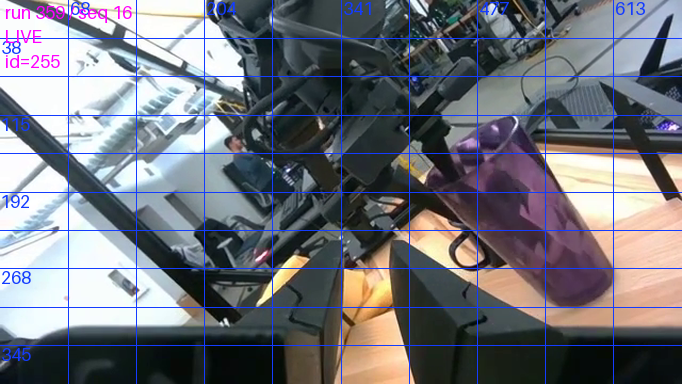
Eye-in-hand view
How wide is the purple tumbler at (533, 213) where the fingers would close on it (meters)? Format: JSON {"estimate_m": 0.073}
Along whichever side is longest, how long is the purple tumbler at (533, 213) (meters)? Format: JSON {"estimate_m": 0.180}
